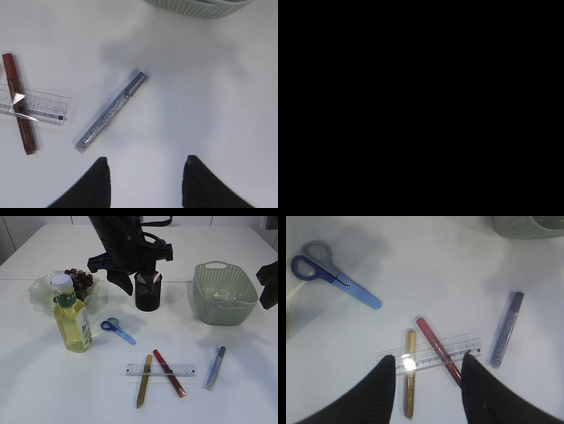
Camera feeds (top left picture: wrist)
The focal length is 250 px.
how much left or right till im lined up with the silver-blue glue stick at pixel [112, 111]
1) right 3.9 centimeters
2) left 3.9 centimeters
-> 2
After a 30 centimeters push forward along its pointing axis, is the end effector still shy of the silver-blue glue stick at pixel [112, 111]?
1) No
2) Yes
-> 1
